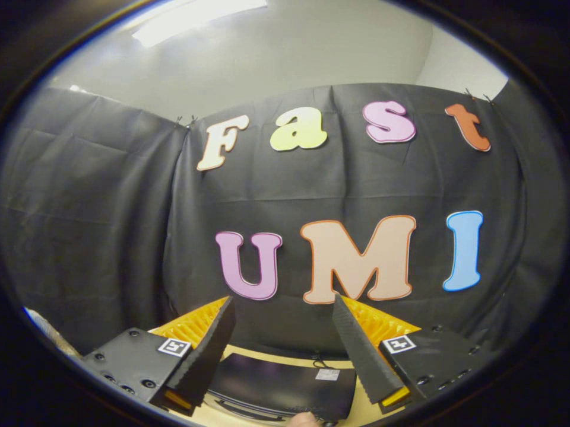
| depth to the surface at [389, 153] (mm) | 575 |
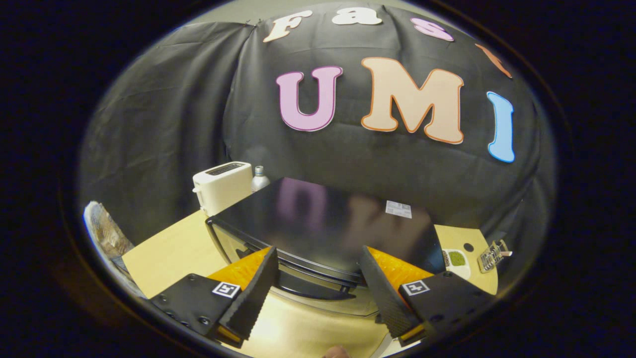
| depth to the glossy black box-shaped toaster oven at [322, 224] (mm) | 218 |
